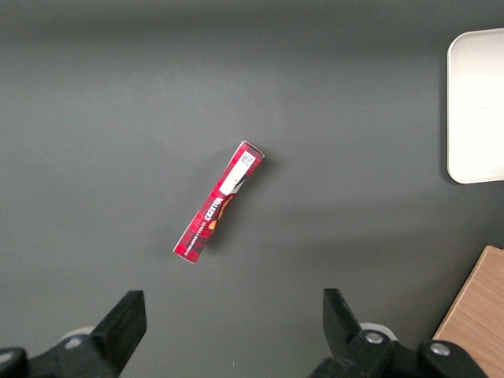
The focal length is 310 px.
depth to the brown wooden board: 0.547 metres
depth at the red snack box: 0.474 metres
